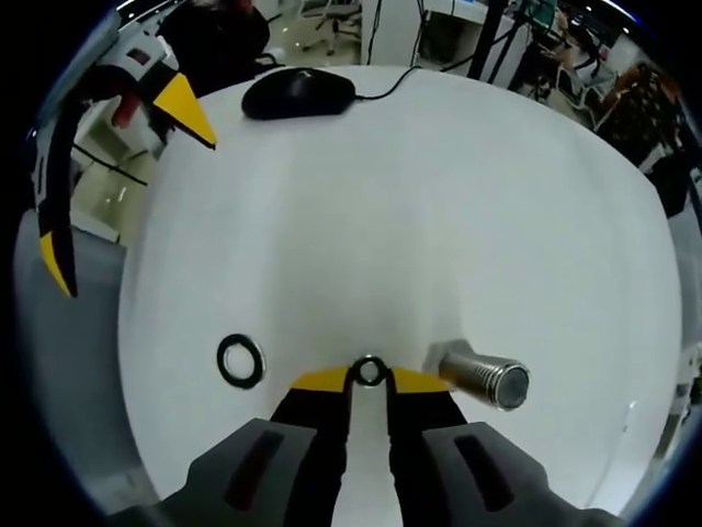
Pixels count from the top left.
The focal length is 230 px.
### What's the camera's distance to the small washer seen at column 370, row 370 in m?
about 0.123 meters

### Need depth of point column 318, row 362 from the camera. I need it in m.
about 0.125 meters

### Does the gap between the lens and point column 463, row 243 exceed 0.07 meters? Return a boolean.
true

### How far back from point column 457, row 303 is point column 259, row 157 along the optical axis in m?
about 0.031 meters

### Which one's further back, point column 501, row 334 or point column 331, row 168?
point column 331, row 168

